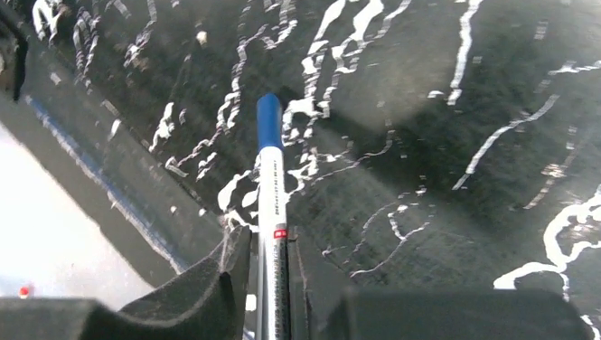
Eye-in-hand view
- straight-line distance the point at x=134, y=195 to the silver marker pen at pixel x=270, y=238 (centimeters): 21.7
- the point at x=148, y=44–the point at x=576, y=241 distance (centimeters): 25.1
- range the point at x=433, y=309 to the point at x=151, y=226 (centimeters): 31.0
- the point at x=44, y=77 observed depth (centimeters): 31.9
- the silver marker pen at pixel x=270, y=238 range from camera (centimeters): 13.1
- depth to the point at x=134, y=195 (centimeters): 30.9
